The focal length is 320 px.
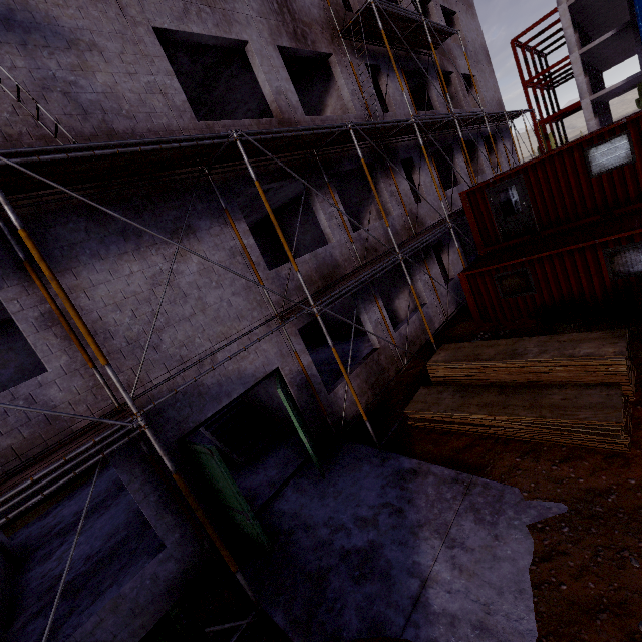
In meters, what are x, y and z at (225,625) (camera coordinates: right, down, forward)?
(-1.53, 4.86, 5.12)

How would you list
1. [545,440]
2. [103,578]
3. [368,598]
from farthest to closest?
[103,578] > [545,440] > [368,598]

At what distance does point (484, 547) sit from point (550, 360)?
13.8ft

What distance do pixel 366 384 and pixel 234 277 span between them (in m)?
5.55

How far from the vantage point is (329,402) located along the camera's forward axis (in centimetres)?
950

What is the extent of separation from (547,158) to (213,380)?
494 inches

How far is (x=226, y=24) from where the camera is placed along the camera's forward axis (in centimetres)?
890

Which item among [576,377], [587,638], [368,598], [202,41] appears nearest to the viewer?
[587,638]

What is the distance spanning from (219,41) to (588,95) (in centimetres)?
3628

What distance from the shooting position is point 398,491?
6816 mm

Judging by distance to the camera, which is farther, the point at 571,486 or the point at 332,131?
the point at 332,131

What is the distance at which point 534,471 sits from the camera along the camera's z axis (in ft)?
19.8

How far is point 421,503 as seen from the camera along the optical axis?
20.9ft

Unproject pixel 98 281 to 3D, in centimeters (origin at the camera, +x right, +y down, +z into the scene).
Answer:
(-426, -76, 615)

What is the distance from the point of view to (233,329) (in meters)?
7.82

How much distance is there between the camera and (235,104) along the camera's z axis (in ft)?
43.3

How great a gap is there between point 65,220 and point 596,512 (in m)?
10.3

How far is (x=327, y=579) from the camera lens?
5656mm

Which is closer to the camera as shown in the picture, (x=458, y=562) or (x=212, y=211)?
(x=458, y=562)

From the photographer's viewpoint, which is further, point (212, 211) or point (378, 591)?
point (212, 211)

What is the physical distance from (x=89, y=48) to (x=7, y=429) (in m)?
7.47

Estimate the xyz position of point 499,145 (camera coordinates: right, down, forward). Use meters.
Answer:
(12.85, -12.64, 23.17)

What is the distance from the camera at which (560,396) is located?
262 inches
